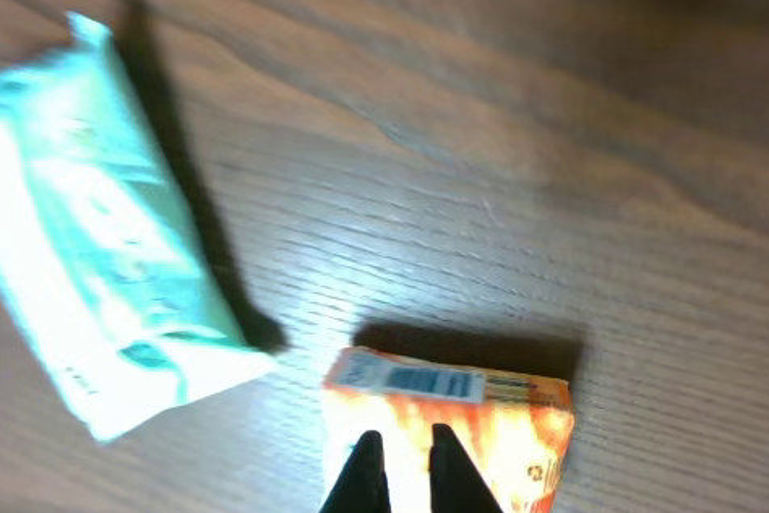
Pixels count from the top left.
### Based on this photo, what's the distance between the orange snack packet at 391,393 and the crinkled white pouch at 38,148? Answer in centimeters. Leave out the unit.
12

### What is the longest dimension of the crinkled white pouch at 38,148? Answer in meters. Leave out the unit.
0.12

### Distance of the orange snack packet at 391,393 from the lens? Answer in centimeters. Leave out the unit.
15

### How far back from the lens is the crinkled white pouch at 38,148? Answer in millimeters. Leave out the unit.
150

